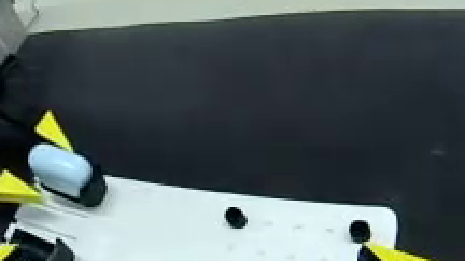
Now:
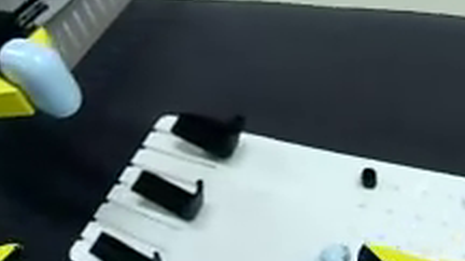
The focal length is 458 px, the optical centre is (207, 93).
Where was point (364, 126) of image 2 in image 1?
[241, 153]
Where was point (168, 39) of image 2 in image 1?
[55, 78]
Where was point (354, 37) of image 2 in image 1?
[234, 52]
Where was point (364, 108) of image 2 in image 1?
[241, 133]
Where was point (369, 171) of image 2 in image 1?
[239, 208]
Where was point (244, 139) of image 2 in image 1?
[118, 181]
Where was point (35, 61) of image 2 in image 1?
moved
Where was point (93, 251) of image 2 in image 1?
out of view
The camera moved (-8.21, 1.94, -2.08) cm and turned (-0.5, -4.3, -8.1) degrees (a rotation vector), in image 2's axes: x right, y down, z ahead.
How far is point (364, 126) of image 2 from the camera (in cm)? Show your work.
Match in image 1: (241, 153)
Lens distortion: too large to triangulate
Depth by eye: about 34.6 cm
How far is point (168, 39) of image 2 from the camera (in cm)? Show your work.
Match in image 1: (55, 78)
Lens distortion: too large to triangulate
Depth by eye: about 51.3 cm
